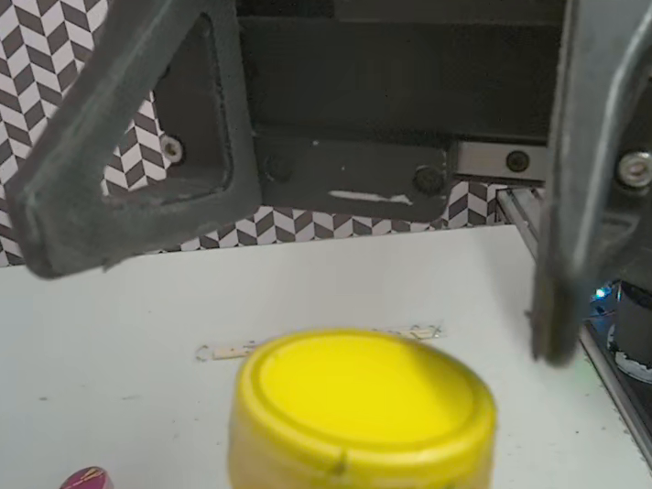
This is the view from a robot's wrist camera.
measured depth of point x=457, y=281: 62.1 centimetres
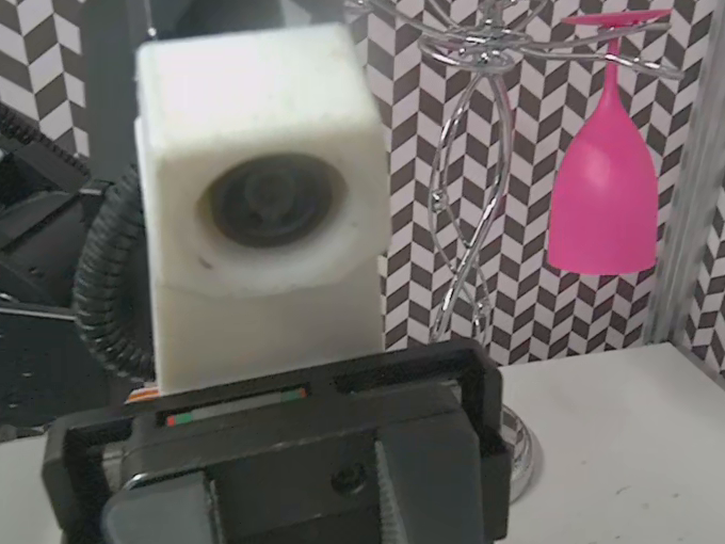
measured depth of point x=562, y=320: 80.2 centimetres
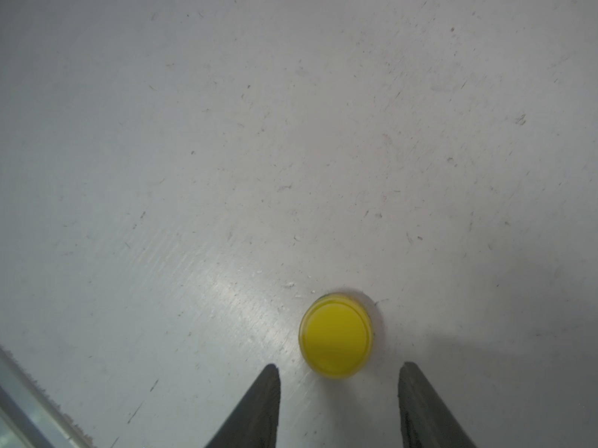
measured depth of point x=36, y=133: 16.6 centimetres
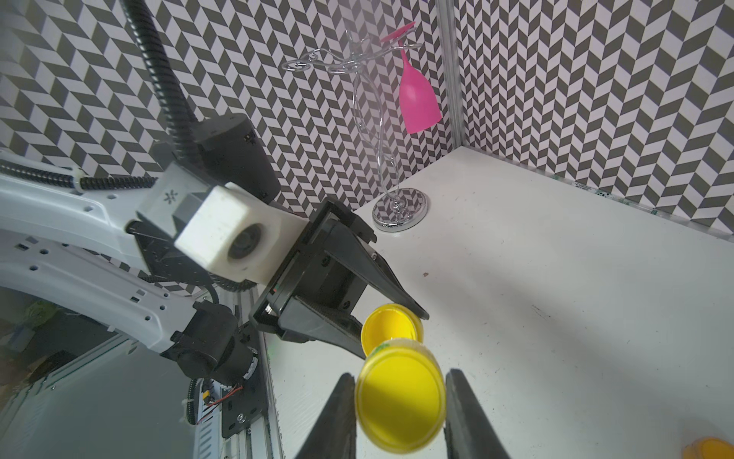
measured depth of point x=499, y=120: 66.5 centimetres
